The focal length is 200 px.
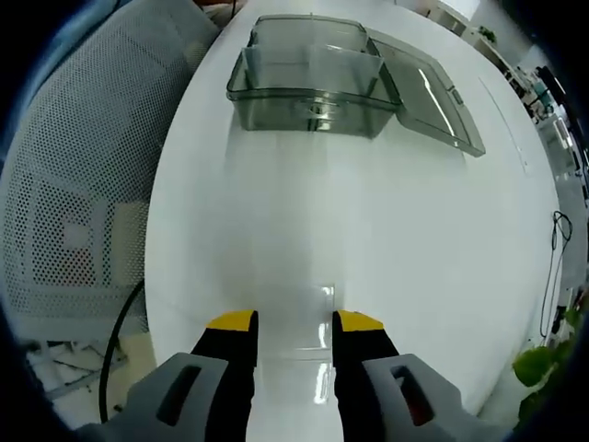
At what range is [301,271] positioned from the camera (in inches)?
5.47

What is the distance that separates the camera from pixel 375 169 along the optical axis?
0.152 metres

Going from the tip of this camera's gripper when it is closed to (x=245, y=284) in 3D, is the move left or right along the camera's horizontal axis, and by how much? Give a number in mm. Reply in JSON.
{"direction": "left", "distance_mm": 41}

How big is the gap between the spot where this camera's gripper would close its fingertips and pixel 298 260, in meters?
0.039

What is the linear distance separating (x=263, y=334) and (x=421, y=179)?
19.2cm

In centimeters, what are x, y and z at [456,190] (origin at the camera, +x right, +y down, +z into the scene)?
(17.2, -3.8, 15.2)

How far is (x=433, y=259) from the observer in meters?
0.141

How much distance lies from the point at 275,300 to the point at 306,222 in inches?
2.47

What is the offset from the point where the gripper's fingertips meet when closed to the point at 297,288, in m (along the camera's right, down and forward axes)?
(-0.002, -0.016, 0.011)

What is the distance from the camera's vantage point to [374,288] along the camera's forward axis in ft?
0.449

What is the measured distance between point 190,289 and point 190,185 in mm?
88

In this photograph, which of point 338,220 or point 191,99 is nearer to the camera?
point 338,220

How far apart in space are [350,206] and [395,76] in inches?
6.17

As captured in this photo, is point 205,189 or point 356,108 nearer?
point 356,108

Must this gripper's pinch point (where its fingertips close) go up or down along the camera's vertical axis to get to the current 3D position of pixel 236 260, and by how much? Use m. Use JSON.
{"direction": "up", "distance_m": 0.036}

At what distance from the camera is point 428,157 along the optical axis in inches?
6.16

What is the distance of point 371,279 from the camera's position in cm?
13.8

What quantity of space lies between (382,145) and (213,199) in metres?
0.156

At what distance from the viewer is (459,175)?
15.5cm

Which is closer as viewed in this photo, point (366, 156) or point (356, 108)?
point (356, 108)

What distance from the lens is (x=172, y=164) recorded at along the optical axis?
0.498 ft

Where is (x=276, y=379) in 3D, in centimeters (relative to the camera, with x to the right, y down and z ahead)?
(-1.6, 12.8, 12.4)

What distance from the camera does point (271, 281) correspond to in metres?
0.137

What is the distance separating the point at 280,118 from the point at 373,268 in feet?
0.444

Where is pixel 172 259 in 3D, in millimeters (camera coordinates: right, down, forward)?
(-103, 28, 139)

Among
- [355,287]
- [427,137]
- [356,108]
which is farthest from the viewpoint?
[427,137]

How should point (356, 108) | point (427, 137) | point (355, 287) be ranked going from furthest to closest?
point (427, 137) → point (355, 287) → point (356, 108)
